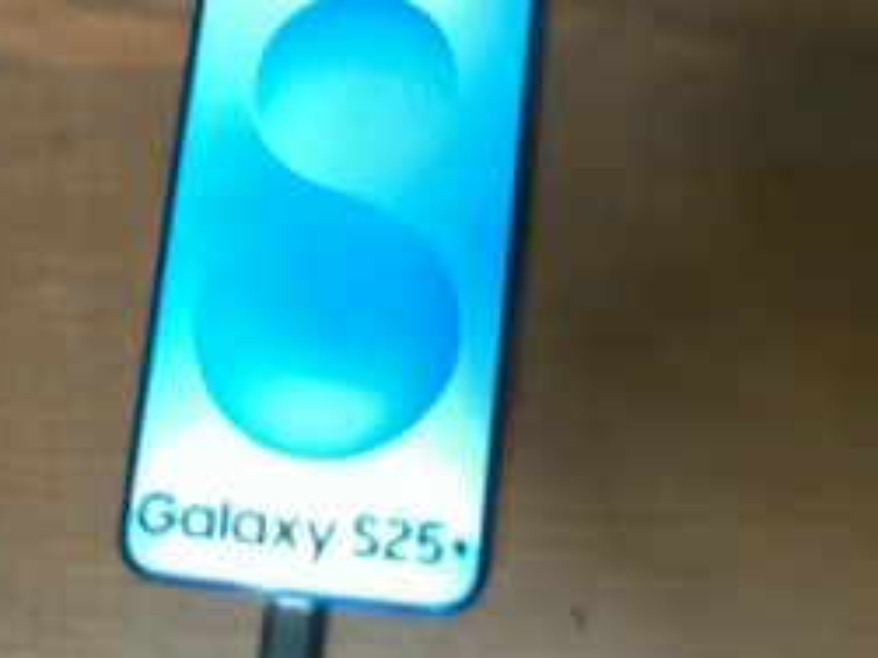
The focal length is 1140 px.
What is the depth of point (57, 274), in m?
0.25
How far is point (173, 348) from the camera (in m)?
0.24
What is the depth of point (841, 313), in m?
0.23
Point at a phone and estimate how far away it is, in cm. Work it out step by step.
Location: (327, 348)
Edges: (169, 208), (516, 252)
Size in pixels = √((516 - 169)² + (252 - 208)²) = 350 px
True size ≈ 7.4 cm
Distance from the camera = focal length × true size / size in pixels = 1140 × 7.4 / 350 = 24.1 cm
